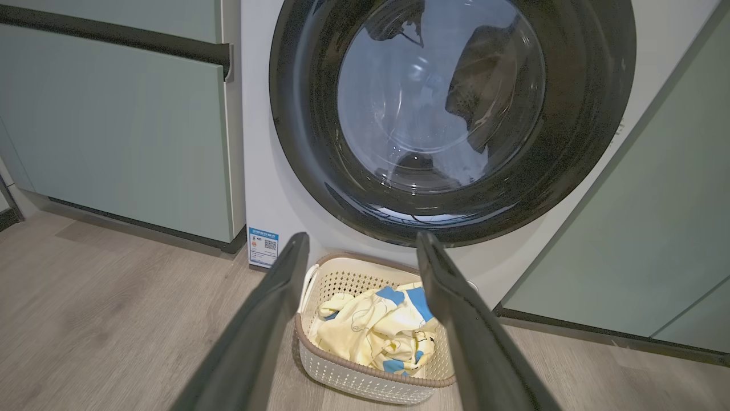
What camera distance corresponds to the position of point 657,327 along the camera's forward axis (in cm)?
64.3

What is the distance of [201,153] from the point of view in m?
0.525

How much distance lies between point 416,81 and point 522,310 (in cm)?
58.2

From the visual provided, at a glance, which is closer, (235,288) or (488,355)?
(488,355)

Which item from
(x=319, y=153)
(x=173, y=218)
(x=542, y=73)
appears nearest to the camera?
(x=542, y=73)

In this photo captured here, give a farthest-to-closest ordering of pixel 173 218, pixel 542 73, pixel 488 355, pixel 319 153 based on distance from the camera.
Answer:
pixel 173 218 → pixel 319 153 → pixel 542 73 → pixel 488 355

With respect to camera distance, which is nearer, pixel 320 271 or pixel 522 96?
pixel 522 96

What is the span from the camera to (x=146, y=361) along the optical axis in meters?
0.502

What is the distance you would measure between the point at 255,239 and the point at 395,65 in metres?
0.470

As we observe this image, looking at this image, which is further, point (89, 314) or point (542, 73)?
point (89, 314)

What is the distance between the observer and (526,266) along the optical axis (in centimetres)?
57.4

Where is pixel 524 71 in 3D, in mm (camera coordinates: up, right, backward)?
(180, 226, -379)

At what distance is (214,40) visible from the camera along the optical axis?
1.343 feet

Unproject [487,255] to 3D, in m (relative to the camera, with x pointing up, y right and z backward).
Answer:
(-0.113, 0.256, -0.567)

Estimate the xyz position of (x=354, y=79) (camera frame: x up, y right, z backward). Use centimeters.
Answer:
(18.9, -1.3, -43.2)

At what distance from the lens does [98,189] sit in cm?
60.9

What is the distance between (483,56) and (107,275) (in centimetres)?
88.9

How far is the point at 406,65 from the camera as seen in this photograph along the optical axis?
0.416 metres

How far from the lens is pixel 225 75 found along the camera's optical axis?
44.4 cm

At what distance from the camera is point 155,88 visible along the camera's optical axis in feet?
1.511

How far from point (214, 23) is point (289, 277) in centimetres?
46.6

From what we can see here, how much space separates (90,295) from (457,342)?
0.826 metres

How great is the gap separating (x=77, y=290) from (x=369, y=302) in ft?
2.119
